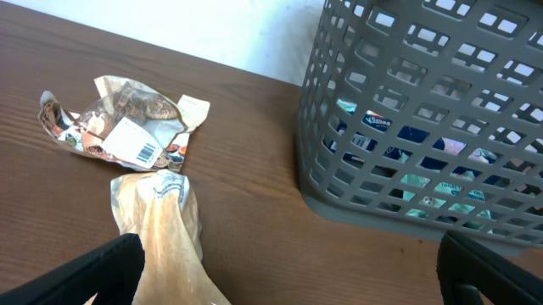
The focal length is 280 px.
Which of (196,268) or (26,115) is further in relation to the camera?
(26,115)

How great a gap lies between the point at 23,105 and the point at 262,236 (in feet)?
1.056

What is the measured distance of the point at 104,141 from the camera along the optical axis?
260 mm

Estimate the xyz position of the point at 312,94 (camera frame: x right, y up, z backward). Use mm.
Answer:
(48, 72, -337)

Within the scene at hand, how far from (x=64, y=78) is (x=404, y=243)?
50.7cm

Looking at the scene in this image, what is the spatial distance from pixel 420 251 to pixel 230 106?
407 mm

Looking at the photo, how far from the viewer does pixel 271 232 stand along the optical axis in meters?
0.288

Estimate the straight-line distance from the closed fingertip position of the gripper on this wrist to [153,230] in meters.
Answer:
0.139

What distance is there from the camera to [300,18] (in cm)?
53.0

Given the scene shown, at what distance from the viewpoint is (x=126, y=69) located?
0.456m

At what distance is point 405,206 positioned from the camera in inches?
11.38

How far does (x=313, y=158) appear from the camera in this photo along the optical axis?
29.4cm

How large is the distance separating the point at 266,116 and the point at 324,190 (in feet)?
0.707

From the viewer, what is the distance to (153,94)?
355 millimetres

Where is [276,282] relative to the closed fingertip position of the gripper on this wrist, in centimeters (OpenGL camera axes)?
(0.3, -8.3, -15.2)

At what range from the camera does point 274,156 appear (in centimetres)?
39.0

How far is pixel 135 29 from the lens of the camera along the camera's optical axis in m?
0.550

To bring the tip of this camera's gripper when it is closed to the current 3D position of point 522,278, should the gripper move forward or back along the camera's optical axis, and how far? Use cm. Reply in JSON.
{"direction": "back", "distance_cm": 3.7}

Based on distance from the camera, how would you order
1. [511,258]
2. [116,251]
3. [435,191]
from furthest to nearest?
[511,258] > [435,191] > [116,251]

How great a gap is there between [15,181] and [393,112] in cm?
33.3

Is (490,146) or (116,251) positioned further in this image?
(490,146)

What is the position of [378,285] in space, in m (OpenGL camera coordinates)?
(0.106, -0.133, -0.275)

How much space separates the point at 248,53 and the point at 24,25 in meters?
0.390

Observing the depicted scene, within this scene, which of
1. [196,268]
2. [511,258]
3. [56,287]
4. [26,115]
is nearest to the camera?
[56,287]

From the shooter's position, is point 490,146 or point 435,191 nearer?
point 490,146

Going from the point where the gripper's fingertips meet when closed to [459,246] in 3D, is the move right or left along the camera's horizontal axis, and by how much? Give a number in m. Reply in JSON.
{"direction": "right", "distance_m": 0.051}

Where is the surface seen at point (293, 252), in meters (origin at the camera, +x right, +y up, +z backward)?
(0.021, -0.099, -0.277)
